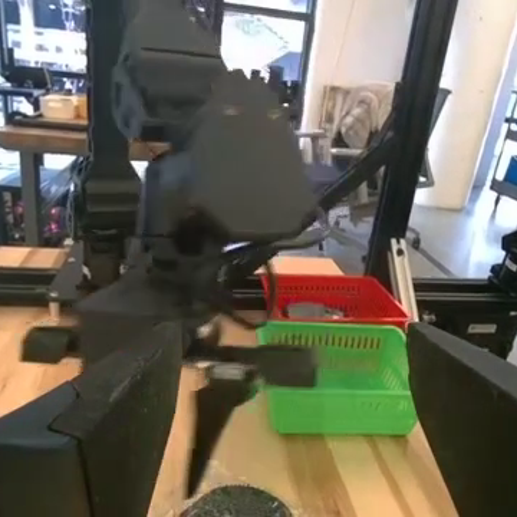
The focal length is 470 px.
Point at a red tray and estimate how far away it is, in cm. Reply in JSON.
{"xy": [356, 295], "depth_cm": 61.4}
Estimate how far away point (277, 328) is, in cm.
47.7
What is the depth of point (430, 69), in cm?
52.8
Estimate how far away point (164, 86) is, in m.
0.274
